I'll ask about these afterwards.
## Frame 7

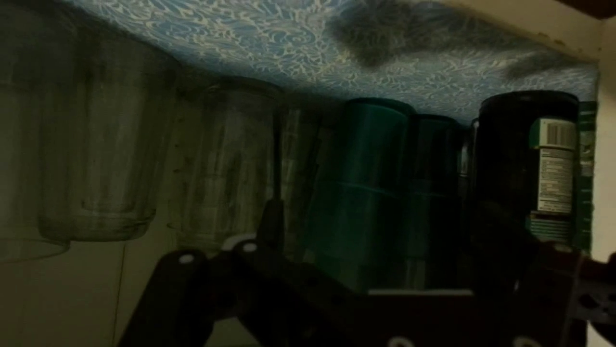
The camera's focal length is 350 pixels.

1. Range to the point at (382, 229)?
319 millimetres.
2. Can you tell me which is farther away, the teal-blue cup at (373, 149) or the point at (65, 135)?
The teal-blue cup at (373, 149).
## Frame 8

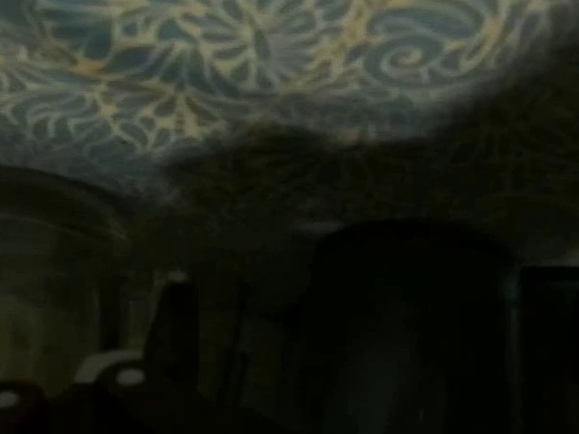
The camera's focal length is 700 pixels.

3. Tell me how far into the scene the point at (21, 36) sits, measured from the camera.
108 millimetres.
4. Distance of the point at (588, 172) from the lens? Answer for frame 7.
241 millimetres.
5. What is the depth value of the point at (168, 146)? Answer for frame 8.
144 millimetres.
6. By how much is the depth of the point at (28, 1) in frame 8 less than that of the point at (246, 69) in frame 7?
172 millimetres.
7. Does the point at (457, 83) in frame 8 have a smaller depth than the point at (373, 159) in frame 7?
Yes.
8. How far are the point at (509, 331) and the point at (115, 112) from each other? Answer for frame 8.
126 millimetres.
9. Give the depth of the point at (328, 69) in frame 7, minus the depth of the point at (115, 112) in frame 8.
123 millimetres.
